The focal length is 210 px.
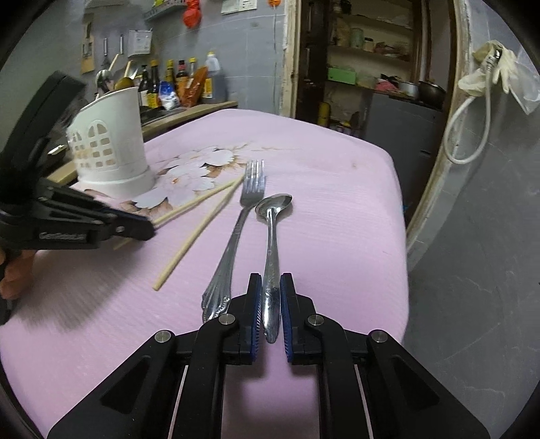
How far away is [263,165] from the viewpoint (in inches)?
10.19

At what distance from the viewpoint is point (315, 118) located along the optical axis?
1480 millimetres

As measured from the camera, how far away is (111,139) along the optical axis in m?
0.170

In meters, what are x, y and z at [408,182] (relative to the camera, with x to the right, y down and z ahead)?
(0.861, -0.264, 1.036)

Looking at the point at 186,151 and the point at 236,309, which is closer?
the point at 236,309

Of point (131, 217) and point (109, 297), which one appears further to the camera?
point (131, 217)

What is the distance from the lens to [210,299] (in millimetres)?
125

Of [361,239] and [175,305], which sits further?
[361,239]

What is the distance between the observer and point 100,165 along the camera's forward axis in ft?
0.618

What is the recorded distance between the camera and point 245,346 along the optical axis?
6.6 centimetres

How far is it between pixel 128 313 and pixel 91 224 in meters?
0.064

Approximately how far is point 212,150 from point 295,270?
247 mm

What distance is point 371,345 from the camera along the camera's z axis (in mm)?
61

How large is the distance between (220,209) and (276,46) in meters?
0.819

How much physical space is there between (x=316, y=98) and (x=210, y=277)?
164.4cm

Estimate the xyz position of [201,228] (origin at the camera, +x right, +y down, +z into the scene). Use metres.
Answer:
(-0.058, 0.002, 0.177)

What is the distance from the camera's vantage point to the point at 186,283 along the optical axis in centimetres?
13.4

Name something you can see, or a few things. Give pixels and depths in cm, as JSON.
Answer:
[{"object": "spoon", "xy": [272, 236], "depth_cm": 16.2}]
